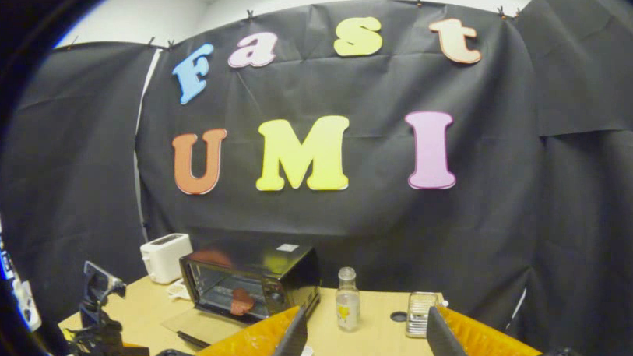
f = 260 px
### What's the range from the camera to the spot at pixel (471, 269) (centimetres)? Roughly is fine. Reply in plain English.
From the viewpoint of this photo, the spot at pixel (471, 269) is 71 cm away.

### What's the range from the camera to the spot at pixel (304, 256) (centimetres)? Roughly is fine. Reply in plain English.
From the viewpoint of this photo, the spot at pixel (304, 256) is 62 cm away.

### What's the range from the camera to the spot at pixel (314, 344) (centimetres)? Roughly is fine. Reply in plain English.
From the viewpoint of this photo, the spot at pixel (314, 344) is 46 cm away.

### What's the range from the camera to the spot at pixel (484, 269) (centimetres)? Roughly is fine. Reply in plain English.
From the viewpoint of this photo, the spot at pixel (484, 269) is 69 cm away.

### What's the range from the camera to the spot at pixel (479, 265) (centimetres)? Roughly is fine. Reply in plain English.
From the viewpoint of this photo, the spot at pixel (479, 265) is 70 cm away.

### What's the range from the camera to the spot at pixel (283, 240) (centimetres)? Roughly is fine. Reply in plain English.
From the viewpoint of this photo, the spot at pixel (283, 240) is 91 cm away.

